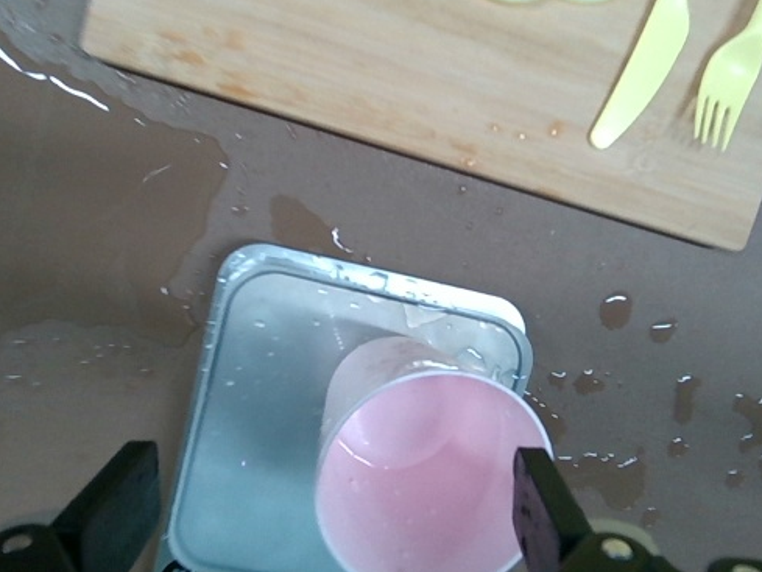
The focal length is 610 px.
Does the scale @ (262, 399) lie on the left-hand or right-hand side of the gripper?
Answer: left
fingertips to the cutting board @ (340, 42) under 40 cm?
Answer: yes
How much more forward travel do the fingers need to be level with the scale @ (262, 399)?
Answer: 9.8 cm
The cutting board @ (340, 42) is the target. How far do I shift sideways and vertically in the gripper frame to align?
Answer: 0.6 cm to the left, 14.5 cm up
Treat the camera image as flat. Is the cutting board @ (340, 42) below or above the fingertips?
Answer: above
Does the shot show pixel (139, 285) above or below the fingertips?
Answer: above
